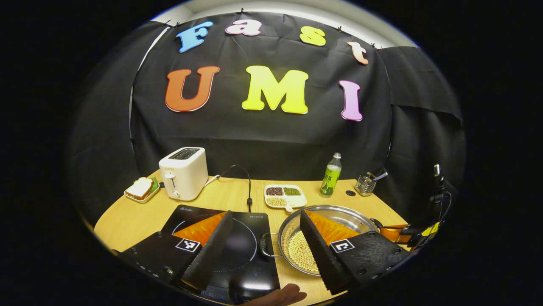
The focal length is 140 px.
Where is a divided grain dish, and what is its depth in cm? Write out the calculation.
Position in the image: (285, 195)
Endpoints: (264, 198), (306, 198)
Size in pixels = 306 − 264 = 42 px
Actual size ≈ 15.1 cm
Distance = focal length × actual size / size in pixels = 140 × 15.1 / 42 = 50.3 cm
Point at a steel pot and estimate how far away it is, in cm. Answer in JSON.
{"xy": [339, 211], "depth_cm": 33.5}
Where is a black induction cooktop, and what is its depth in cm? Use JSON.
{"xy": [242, 248], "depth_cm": 21.8}
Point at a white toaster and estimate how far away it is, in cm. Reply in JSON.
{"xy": [183, 172], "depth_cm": 35.6}
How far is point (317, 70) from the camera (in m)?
0.61
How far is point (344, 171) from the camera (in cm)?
72.1
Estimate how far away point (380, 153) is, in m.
0.70
